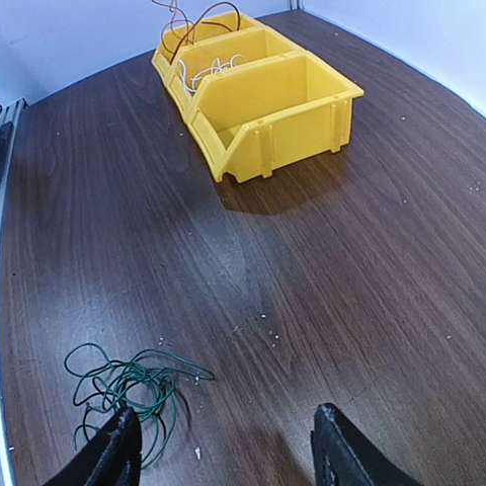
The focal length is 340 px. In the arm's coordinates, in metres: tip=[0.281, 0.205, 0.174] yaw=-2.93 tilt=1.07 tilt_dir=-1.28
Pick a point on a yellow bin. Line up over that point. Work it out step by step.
Yellow bin: pixel (247, 134)
Going straight down, the gripper lands at: (260, 448)
Gap right in the picture ≈ 0.011 m, ignoring height (the point only appears left of the landing spot because of the viewpoint)
Gap up in the picture ≈ 0.257 m
Picture right, in the arm's axes = (cos(yaw), sin(yaw)) = (cos(-2.93), sin(-2.93)) = (-0.978, -0.210)
Picture up, in the arm's axes = (-sin(yaw), cos(yaw)) = (0.210, -0.978)
Move = gap right · picture right + gap up · picture up = 0.011 · (-0.978, -0.210) + 0.257 · (0.210, -0.978) = (0.043, -0.254) m
Target = tip + move = (0.281, 0.205) + (0.043, -0.254) = (0.324, -0.049) m
Length of the move = √(0.043² + (-0.254)²) = 0.258 m
Lined up to begin with (within 0.02 m)? 0.258 ≥ 0.02, so no
